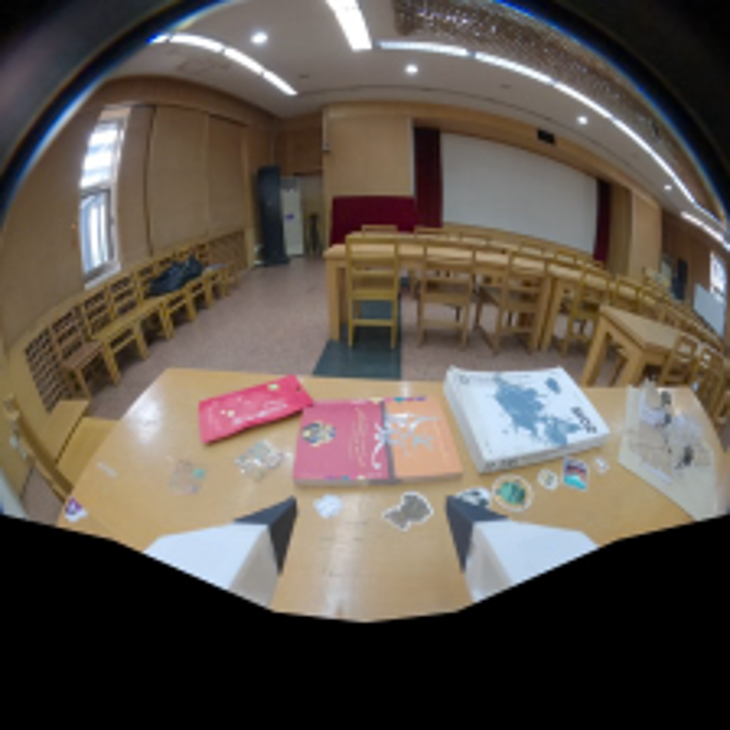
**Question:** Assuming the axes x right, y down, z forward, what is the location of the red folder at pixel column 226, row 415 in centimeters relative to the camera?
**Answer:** (-24.9, 8.7, 46.4)

